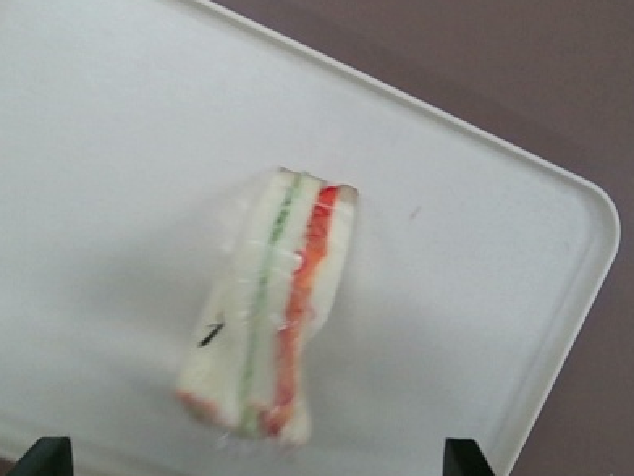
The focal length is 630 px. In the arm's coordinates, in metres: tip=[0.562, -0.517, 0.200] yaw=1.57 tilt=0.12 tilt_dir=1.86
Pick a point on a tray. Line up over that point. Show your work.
Tray: pixel (31, 143)
Going straight down, the gripper lands at: (246, 296)
Offset right in the image ≈ -0.109 m
Offset up in the image ≈ 0.086 m
Image right, in the arm's axes = (cos(yaw), sin(yaw)) = (cos(1.57), sin(1.57)) = (0.001, 1.000)
Image up, in the arm's axes = (-sin(yaw), cos(yaw)) = (-1.000, 0.001)
Move = offset right · image right + offset up · image up = -0.109 · (0.001, 1.000) + 0.086 · (-1.000, 0.001) = (-0.086, -0.109) m
New position = tip + move = (0.562, -0.517) + (-0.086, -0.109) = (0.476, -0.626) m
Distance to move = √((-0.086)² + (-0.109)²) = 0.139 m
Lined up already (within 0.02 m)? 0.139 ≥ 0.02, so no
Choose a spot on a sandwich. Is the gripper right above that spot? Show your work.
Sandwich: pixel (274, 313)
Going straight down, the gripper lands at: (246, 296)
Offset right in the image ≈ 0.015 m
Offset up in the image ≈ -0.010 m
Image right, in the arm's axes = (cos(yaw), sin(yaw)) = (cos(1.57), sin(1.57)) = (0.001, 1.000)
Image up, in the arm's axes = (-sin(yaw), cos(yaw)) = (-1.000, 0.001)
Move = offset right · image right + offset up · image up = 0.015 · (0.001, 1.000) + (-0.010) · (-1.000, 0.001) = (0.010, 0.015) m
New position = tip + move = (0.562, -0.517) + (0.010, 0.015) = (0.572, -0.502) m
Distance to move = √(0.010² + 0.015²) = 0.018 m
Lined up (within 0.02 m)? 0.018 < 0.02, so yes
